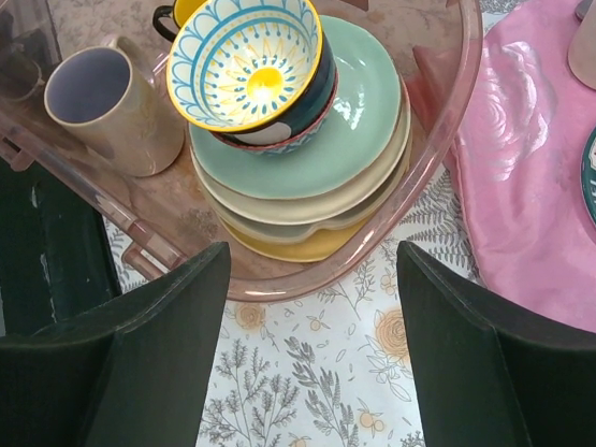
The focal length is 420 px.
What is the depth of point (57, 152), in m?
0.314
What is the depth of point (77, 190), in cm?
29.4
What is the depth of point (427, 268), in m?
0.114
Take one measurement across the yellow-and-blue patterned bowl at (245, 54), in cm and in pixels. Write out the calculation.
Real size ≈ 12.1 cm
Opposite edges: (172, 99), (317, 16)
Apparent size = sqrt((317 - 172)^2 + (99 - 16)^2) = 167 px
